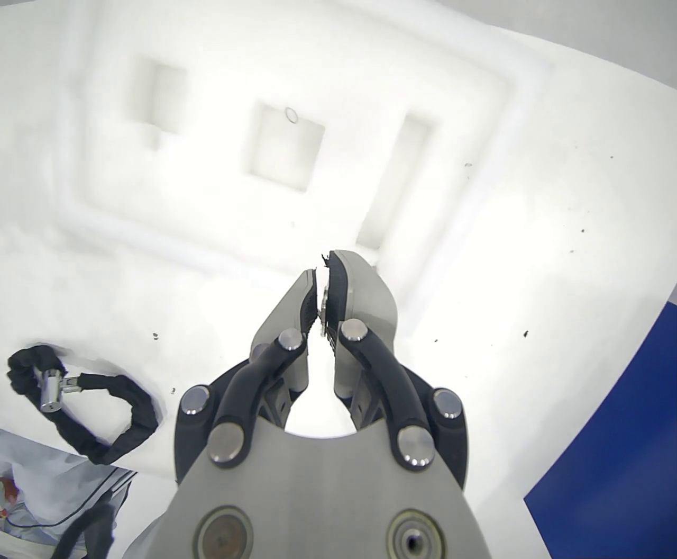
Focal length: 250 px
Operator: Quick one: depth of the foam tray at <210, 175> (cm)?
Robot: 18.1 centimetres.
Operator: Depth of the surface at <439, 201> from the viewer (cm)?
Robot: That's 18.1 centimetres.
Operator: What distance separates the surface at <541, 408> from the camera (cm)?
Robot: Looks like 28.5 centimetres.
Operator: Tell me how far into the scene the surface at <556, 107> sits, measured from the camera. Report lengths in cm.
Robot: The depth is 17.6 centimetres.
Operator: If you measured from the camera, would the surface at <81, 143> or the surface at <359, 318> be closer?
Robot: I'd say the surface at <359, 318>.
